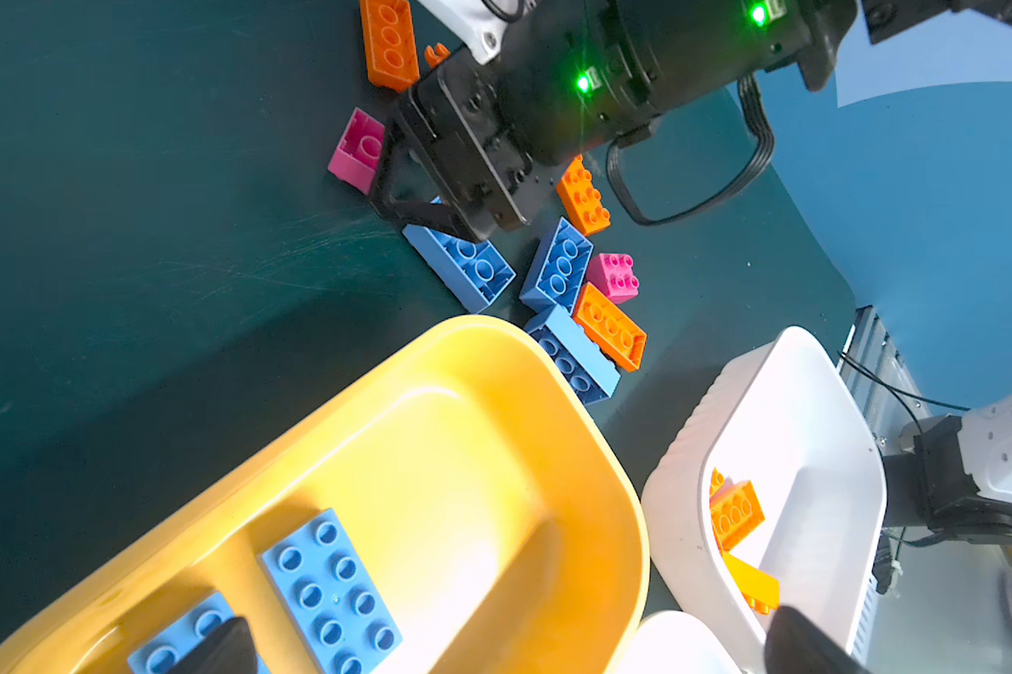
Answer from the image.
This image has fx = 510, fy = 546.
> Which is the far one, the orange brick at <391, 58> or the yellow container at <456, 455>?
I think the orange brick.
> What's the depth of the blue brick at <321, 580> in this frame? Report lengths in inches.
Its depth is about 8.2 inches.
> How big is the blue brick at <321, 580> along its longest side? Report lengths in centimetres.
Approximately 6.1 centimetres.
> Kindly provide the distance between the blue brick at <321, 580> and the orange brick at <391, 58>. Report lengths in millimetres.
Straight line: 284 millimetres.
